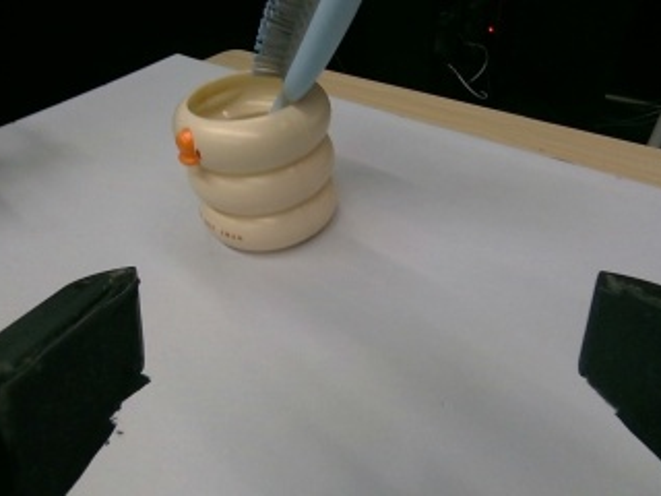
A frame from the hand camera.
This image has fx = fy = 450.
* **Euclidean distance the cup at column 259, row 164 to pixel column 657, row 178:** 12.8 inches
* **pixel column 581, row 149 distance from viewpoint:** 16.3 inches
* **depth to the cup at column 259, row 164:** 10.5 inches
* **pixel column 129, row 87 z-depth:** 22.7 inches
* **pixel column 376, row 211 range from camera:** 13.5 inches
